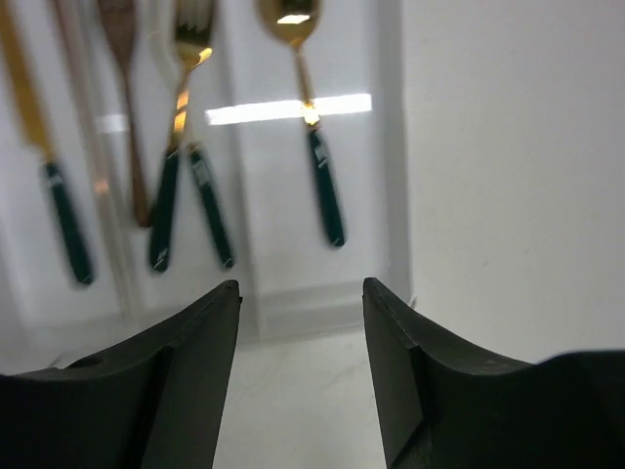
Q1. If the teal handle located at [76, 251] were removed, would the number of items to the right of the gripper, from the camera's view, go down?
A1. no

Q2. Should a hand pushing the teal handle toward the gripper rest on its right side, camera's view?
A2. no

